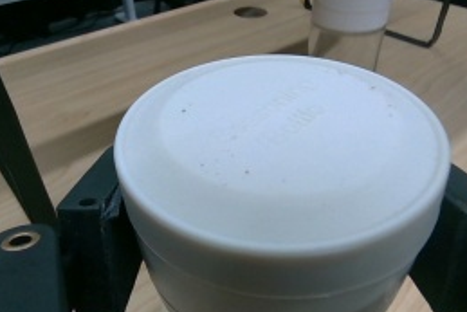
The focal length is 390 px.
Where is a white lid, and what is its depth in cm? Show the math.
Position in the image: (283, 150)
Edges: (119, 175), (446, 175)
Size in pixels = 446 - 119 = 327 px
True size ≈ 5.8 cm
Distance from the camera = focal length × true size / size in pixels = 390 × 5.8 / 327 = 6.9 cm
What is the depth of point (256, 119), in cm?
8.0
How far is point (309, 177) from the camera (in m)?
0.068
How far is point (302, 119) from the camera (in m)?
0.080
